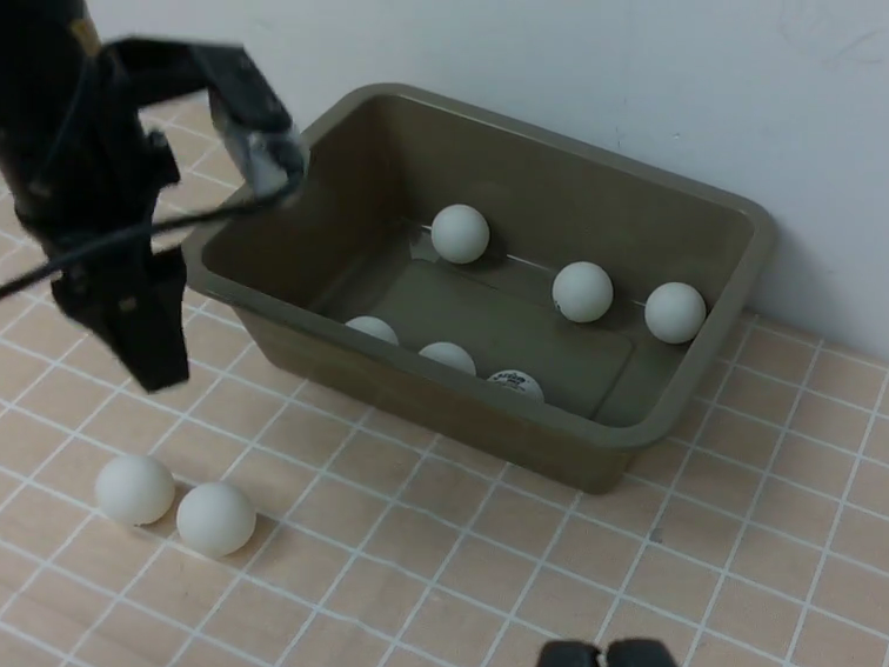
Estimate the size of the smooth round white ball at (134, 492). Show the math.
Actual size ≈ 3.8 cm
Opposite edges: (134, 455), (134, 525)
Size in pixels = 525 − 455 = 70 px
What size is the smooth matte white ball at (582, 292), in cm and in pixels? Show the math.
Actual size ≈ 4.0 cm
Opposite edges: (576, 262), (588, 321)
Size in pixels = √((588 − 576)² + (321 − 262)²) = 60 px
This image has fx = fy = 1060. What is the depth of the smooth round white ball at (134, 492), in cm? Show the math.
Distance = focal length × actual size ÷ size in pixels = 1060 × 3.8 ÷ 70 = 57.5 cm
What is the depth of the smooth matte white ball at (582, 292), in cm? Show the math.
Distance = focal length × actual size ÷ size in pixels = 1060 × 4.0 ÷ 60 = 70.7 cm
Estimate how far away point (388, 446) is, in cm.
64.8
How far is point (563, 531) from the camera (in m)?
0.615
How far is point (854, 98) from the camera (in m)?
0.601
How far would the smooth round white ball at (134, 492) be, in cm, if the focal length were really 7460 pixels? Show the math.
Distance = focal length × actual size ÷ size in pixels = 7460 × 3.8 ÷ 70 = 405.0 cm
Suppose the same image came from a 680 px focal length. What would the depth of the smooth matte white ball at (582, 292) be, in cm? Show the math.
Distance = focal length × actual size ÷ size in pixels = 680 × 4.0 ÷ 60 = 45.3 cm
